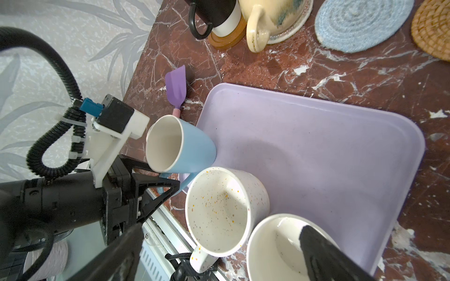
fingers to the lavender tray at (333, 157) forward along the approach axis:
11.4 centimetres
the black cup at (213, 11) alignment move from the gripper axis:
0.6 centimetres to the left, 15.7 centimetres up
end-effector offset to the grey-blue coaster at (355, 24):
19.5 centimetres to the right, 12.4 centimetres up, 20.3 centimetres forward
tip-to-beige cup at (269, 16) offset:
7.7 centimetres to the right, 13.6 centimetres up, 21.8 centimetres forward
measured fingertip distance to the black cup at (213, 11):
33.9 centimetres
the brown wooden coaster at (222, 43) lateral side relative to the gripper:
right
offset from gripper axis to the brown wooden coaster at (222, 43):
1.3 centimetres to the right, 11.1 centimetres up
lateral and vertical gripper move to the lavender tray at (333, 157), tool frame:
15.4 centimetres to the right, 2.4 centimetres down
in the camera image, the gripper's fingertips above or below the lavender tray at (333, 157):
below
